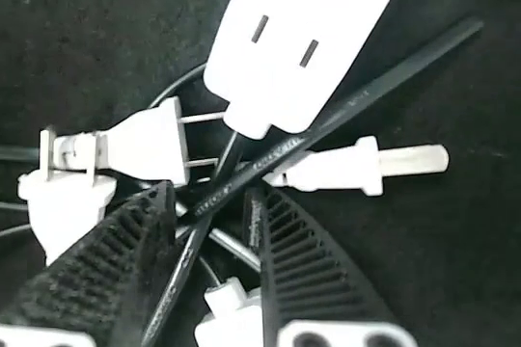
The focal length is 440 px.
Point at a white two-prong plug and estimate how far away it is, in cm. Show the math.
Position in the image: (68, 201)
Edges: (28, 204), (98, 175)
Size in pixels = sqrt((98 - 28)^2 + (204 - 175)^2) = 76 px
Real size: about 2.1 cm
Depth = focal length * real size / size in pixels = 440 * 2.1 / 76 = 12.2 cm
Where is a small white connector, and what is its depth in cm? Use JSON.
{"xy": [145, 146], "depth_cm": 12.3}
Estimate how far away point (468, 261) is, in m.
0.127
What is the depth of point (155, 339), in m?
0.147
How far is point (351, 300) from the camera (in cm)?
8.7
